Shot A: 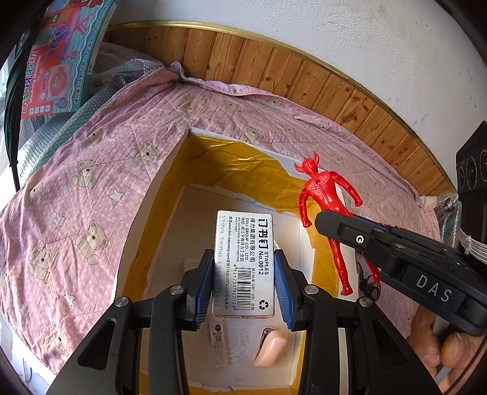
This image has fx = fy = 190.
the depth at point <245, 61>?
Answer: Point <245, 61> has a depth from the camera of 440 mm.
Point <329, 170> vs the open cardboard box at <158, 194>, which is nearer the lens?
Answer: Point <329, 170> and the open cardboard box at <158, 194> differ in depth, and the closer of them is the open cardboard box at <158, 194>.
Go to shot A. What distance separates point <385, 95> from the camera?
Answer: Along the camera's viewing axis, point <385, 95> is 392 mm out.
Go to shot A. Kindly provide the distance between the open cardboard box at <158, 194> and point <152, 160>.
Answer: Straight-line distance, the open cardboard box at <158, 194> to point <152, 160>: 164 mm.
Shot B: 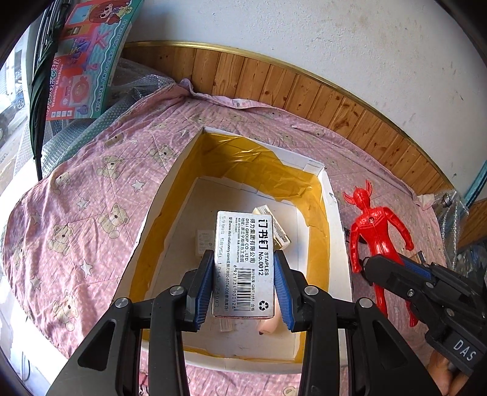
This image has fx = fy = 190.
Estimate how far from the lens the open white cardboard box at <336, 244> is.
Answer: From the lens, the open white cardboard box at <336, 244> is about 211 mm away.
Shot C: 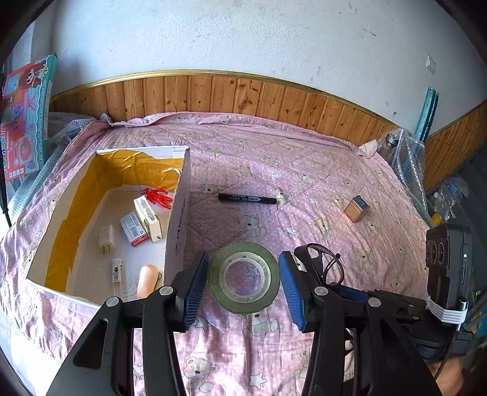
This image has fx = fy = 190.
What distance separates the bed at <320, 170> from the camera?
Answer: The bed at <320, 170> has a depth from the camera of 576 mm.
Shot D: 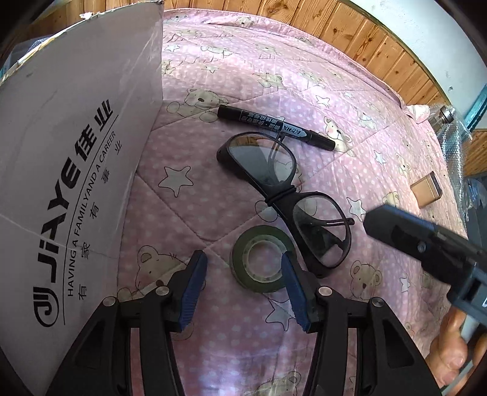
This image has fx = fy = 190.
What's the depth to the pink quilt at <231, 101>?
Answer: The pink quilt at <231, 101> has a depth from the camera of 190 mm.
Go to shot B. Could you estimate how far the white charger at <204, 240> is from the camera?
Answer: The picture puts the white charger at <204, 240> at a depth of 268 mm.
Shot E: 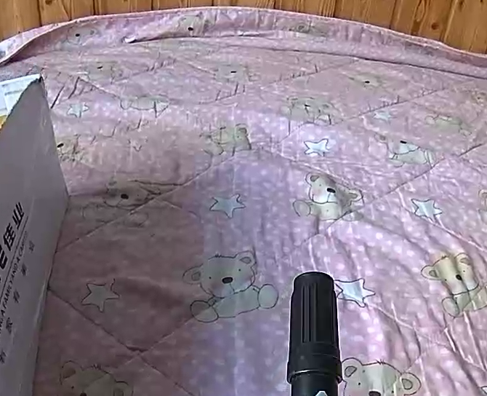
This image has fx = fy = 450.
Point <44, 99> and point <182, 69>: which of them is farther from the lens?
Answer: Checking point <44, 99> against point <182, 69>, the farther from the camera turns out to be point <182, 69>.
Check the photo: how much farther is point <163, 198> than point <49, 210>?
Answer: The camera's distance to point <163, 198> is greater than its distance to point <49, 210> by 61 mm.
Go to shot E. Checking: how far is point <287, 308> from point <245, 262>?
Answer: The direct distance between point <287, 308> and point <245, 262> works out to 50 mm.
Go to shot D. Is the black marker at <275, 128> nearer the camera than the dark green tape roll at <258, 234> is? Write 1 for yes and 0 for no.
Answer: 0
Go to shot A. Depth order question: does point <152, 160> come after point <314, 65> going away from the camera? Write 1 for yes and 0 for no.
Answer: 0
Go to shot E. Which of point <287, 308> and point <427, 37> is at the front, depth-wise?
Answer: Between point <287, 308> and point <427, 37>, the lens is nearest to point <287, 308>.
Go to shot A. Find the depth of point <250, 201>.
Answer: Along the camera's viewing axis, point <250, 201> is 320 mm out.
